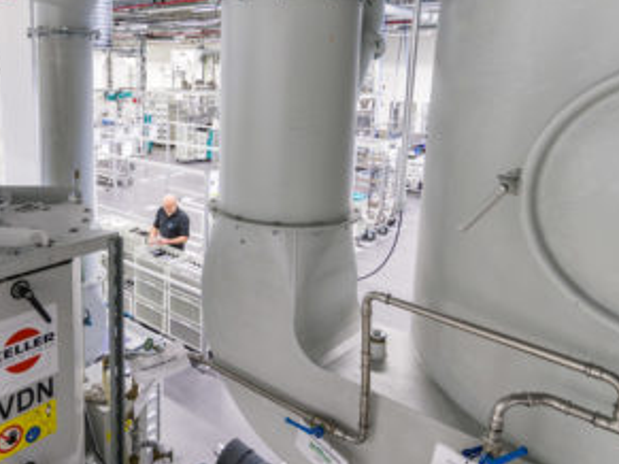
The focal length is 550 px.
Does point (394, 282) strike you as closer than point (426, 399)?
No

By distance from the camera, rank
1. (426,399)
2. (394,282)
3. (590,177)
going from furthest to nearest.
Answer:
(394,282) → (426,399) → (590,177)

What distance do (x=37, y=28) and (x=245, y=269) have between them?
1.64 meters

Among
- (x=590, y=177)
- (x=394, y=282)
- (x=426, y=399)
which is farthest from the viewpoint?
(x=394, y=282)

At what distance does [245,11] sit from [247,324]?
3.18ft

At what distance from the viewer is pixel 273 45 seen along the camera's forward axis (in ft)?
5.12

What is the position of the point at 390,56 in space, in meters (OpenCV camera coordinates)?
(1.76, -4.59, 14.45)

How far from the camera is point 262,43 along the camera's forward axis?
5.13ft

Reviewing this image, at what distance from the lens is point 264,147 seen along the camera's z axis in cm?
165

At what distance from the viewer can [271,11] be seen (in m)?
1.54

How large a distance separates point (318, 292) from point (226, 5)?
94 centimetres

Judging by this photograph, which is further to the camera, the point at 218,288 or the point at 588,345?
the point at 218,288

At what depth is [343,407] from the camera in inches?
67.0

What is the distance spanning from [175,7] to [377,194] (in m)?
4.24

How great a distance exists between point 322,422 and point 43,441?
0.77m

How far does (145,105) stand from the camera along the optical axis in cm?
1224

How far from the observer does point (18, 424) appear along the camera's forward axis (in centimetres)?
133

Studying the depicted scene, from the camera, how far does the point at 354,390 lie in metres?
1.68

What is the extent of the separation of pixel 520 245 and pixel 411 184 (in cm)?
1112

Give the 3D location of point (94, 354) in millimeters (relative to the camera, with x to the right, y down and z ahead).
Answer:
(-1102, 590, 2649)

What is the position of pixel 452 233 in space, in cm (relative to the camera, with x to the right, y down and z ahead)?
(33, -2, 155)

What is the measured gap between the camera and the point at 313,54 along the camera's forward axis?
1576 millimetres
